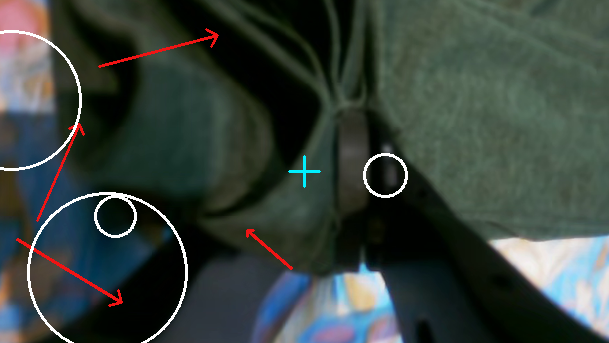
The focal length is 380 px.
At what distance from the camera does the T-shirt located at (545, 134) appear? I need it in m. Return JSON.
{"answer_m": 0.145}
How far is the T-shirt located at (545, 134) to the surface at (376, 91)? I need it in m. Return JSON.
{"answer_m": 0.080}
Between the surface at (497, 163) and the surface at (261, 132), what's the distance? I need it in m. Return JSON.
{"answer_m": 0.093}
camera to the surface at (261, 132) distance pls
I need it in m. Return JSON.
{"answer_m": 0.104}
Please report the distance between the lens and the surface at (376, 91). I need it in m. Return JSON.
{"answer_m": 0.119}
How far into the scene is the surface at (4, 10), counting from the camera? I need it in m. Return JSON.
{"answer_m": 0.096}
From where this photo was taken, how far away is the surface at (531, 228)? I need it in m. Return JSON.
{"answer_m": 0.147}
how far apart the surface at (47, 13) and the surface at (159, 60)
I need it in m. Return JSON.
{"answer_m": 0.028}
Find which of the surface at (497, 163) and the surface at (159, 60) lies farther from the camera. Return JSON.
{"answer": "surface at (497, 163)"}
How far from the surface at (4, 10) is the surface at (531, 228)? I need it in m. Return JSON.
{"answer_m": 0.185}
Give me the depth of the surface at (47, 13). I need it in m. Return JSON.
{"answer_m": 0.096}
